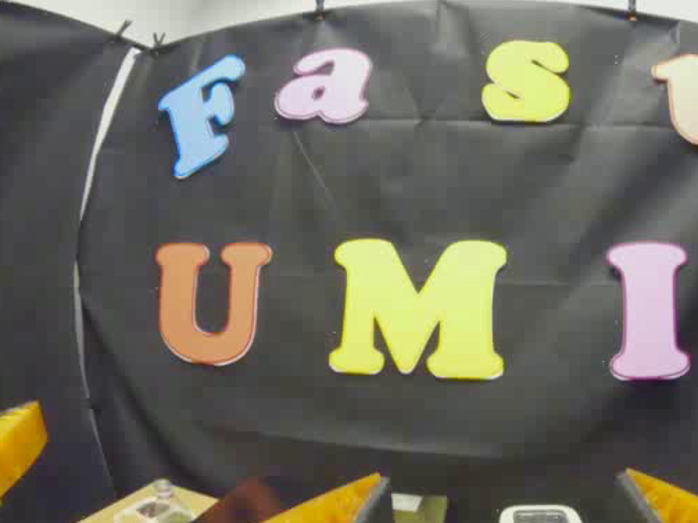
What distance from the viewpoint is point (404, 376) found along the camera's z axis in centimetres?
83.0

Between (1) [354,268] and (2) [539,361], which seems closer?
(2) [539,361]

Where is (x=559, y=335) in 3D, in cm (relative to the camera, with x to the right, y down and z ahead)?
(38.5, 15.3, 74.1)

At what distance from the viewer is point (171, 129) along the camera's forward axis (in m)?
1.029

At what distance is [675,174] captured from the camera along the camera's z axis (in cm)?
70.9

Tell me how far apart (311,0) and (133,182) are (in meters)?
0.744

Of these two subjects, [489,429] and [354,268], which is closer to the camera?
[489,429]

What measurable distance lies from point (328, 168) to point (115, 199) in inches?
20.84

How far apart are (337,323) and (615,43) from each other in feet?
3.195

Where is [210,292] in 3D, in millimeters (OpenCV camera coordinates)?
(-321, 69, 980)

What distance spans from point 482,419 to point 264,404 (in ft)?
1.519

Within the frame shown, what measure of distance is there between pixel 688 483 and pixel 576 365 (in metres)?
0.393

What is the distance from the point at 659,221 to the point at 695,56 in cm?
53.4

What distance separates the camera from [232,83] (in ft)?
3.426

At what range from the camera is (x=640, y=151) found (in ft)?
2.417

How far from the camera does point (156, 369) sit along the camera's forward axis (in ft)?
3.270

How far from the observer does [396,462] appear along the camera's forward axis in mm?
806

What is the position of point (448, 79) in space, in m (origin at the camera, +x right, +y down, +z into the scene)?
(0.193, -0.468, 0.909)

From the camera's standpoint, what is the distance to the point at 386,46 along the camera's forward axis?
3.211ft

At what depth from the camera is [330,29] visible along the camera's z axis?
40.57 inches
